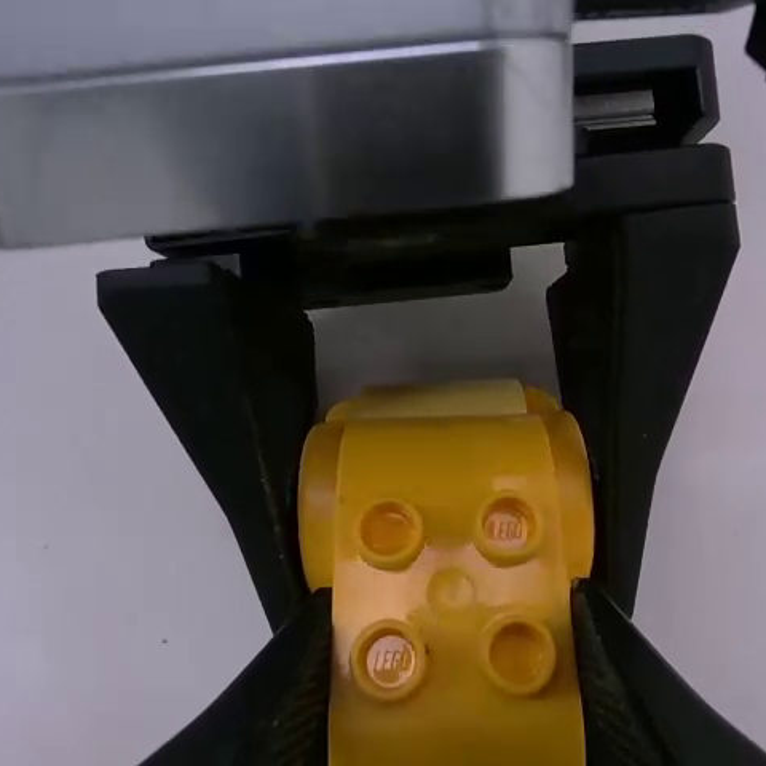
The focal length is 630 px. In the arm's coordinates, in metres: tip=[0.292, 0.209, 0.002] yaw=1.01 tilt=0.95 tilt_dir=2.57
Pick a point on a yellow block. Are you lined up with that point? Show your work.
Yellow block: pixel (447, 525)
Going straight down, the gripper lands at: (456, 619)
Gap right in the image ~ -0.001 m
Gap up in the image ~ 0.010 m
Image right, in the arm's axes = (cos(yaw), sin(yaw)) = (cos(1.01), sin(1.01)) = (0.532, 0.847)
Image up, in the arm's axes = (-sin(yaw), cos(yaw)) = (-0.847, 0.532)
Move = gap right * image right + gap up * image up = -0.001 * (0.532, 0.847) + 0.010 * (-0.847, 0.532) = (-0.009, 0.004) m
New position = tip + move = (0.292, 0.209) + (-0.009, 0.004) = (0.283, 0.213) m
Distance to move = sqrt((-0.009)**2 + 0.004**2) = 0.010 m
Lined up (within 0.02 m)? 0.010 < 0.02, so yes
